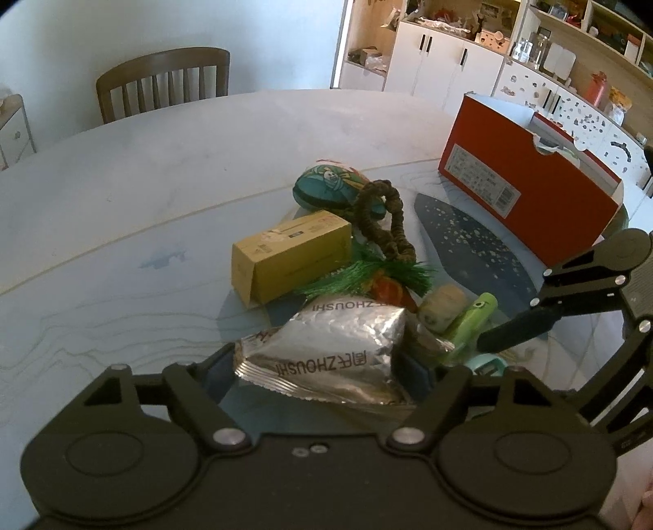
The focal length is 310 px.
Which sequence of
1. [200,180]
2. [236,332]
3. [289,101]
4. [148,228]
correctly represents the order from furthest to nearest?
[289,101], [200,180], [148,228], [236,332]

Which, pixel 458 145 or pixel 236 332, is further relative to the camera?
pixel 458 145

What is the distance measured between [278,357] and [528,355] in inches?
6.97

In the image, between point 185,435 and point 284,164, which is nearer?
point 185,435

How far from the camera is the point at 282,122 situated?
1.149ft

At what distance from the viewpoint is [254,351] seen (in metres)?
0.12

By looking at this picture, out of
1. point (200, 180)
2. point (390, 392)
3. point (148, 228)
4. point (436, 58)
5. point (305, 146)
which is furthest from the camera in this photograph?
point (436, 58)

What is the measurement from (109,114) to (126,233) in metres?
0.77

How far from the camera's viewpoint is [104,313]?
5.86 inches

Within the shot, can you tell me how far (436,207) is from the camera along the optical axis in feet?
0.91

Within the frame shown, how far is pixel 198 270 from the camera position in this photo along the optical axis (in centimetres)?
18.3

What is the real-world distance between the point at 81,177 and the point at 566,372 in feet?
1.61

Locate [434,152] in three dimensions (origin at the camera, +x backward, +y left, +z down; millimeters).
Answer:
(-369, -152, -158)

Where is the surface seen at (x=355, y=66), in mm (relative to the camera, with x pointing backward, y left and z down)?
(-2327, -305, -1885)

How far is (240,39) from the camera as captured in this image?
0.81 m

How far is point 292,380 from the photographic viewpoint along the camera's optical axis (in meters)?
0.12

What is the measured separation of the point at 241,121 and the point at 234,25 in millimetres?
813

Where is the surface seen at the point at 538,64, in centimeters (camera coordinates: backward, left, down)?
(-119.5, -139.0, -131.3)

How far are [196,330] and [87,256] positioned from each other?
0.384 feet

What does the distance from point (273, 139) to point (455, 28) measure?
2.20 meters

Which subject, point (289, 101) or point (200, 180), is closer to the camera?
point (200, 180)

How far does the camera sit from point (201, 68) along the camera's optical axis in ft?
2.38

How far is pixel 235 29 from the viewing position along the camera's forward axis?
0.77 metres
